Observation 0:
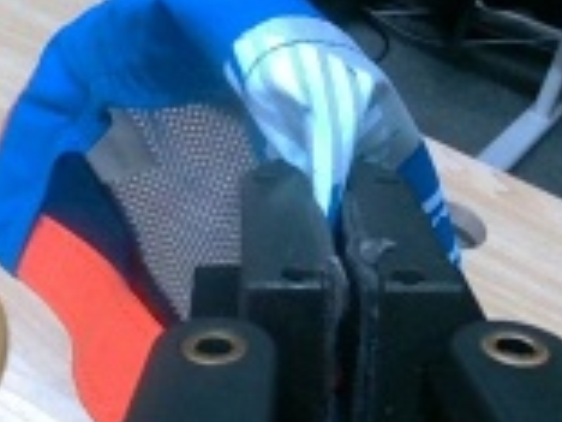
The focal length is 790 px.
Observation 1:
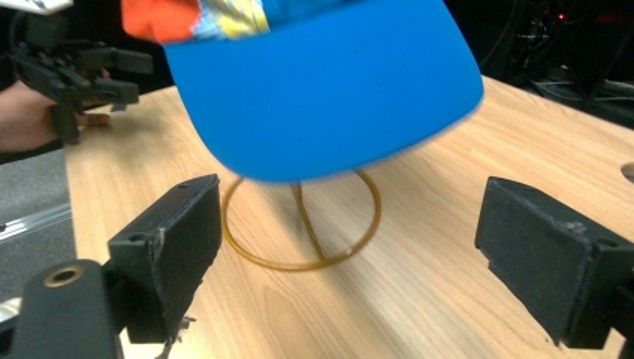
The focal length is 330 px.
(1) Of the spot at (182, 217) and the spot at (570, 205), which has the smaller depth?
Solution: spot at (182, 217)
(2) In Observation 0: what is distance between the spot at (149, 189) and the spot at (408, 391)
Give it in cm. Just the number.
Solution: 8.7
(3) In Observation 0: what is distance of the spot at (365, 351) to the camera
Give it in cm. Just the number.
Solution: 8.2
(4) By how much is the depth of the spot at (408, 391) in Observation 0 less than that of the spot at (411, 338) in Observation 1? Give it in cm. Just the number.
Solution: 14.4
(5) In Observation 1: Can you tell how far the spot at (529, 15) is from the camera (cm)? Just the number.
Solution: 151.0
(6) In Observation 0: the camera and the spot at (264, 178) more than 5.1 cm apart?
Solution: Yes.
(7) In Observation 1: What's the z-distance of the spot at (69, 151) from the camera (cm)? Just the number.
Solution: 41.5
